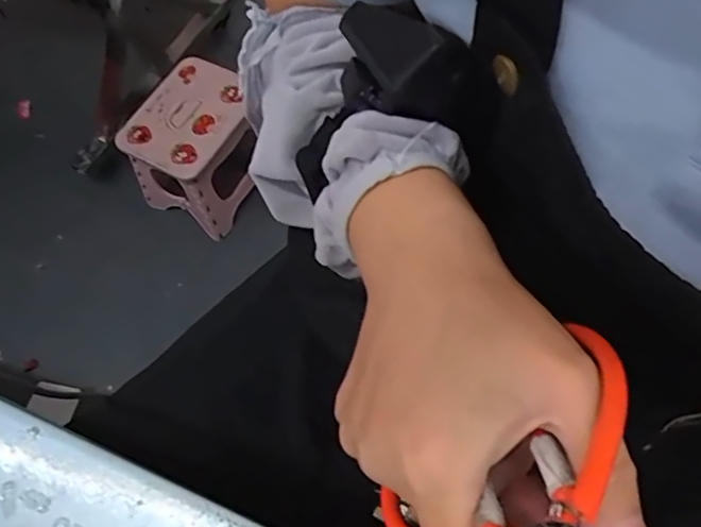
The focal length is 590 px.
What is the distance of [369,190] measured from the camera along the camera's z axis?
0.24m

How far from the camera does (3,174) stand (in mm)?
1101

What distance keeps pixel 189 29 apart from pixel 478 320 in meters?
1.16

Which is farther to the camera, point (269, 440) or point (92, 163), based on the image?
point (92, 163)

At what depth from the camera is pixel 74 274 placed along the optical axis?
107.0cm

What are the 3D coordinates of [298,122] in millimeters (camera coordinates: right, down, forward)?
(-23, -64, 268)

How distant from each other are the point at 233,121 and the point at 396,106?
81.9 centimetres

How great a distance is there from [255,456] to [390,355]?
29.4 cm

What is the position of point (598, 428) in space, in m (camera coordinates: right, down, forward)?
(0.069, 0.046, 0.164)

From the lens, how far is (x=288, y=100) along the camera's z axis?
266 millimetres

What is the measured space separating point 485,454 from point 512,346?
33mm

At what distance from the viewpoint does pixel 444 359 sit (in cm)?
18.3

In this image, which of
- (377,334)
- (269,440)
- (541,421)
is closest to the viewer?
(541,421)

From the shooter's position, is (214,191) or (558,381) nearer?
(558,381)

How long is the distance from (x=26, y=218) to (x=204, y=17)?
1.725ft

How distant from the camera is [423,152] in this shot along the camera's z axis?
0.777 ft

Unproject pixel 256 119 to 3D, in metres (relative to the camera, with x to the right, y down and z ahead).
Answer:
(-0.054, -0.082, 0.339)

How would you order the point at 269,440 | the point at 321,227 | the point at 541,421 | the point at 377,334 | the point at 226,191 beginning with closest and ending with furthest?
the point at 541,421 → the point at 377,334 → the point at 321,227 → the point at 269,440 → the point at 226,191

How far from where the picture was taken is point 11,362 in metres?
1.01

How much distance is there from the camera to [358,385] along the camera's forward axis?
20.9 cm

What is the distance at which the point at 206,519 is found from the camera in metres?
0.21

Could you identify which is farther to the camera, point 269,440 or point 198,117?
point 198,117
